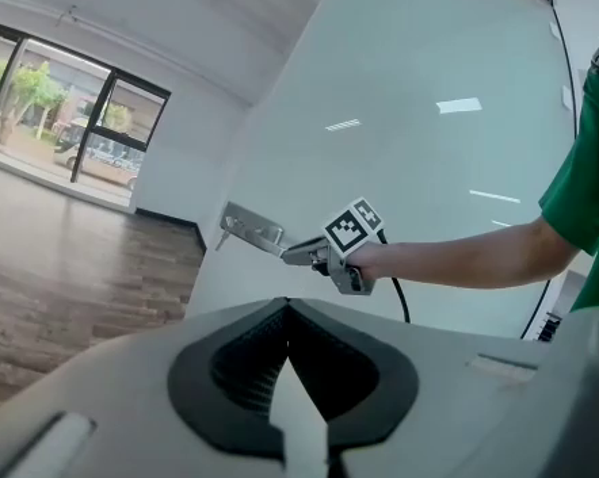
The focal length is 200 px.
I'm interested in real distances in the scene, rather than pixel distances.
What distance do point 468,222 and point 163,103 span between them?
337.5 cm

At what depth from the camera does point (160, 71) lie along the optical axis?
1.757 metres

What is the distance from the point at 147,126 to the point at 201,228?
1734mm

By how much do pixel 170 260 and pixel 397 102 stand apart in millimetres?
2268

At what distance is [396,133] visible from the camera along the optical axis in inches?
26.59

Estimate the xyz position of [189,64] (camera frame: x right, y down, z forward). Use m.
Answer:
(-1.409, -2.170, 1.793)

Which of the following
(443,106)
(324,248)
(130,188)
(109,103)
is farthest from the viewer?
(130,188)

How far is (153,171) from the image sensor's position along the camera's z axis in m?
2.391

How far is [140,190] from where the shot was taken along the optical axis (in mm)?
2418

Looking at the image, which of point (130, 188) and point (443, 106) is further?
point (130, 188)

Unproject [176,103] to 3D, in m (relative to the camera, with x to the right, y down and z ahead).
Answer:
(-1.654, -1.764, 2.081)

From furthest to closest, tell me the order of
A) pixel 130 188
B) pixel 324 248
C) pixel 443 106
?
pixel 130 188 → pixel 443 106 → pixel 324 248

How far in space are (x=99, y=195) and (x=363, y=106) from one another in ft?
11.066

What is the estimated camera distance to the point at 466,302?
0.523 m

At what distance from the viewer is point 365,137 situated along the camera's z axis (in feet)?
2.431

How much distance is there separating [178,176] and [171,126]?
728 millimetres

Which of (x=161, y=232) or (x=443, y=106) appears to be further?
(x=161, y=232)

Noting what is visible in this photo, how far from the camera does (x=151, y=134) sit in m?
2.192

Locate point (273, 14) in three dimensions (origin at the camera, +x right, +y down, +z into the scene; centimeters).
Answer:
(-32.2, -297.6, 172.2)

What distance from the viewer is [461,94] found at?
1.605 ft

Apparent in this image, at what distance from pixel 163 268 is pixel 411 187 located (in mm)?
2053

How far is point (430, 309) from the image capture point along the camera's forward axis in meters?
0.582

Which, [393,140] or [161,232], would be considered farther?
[161,232]
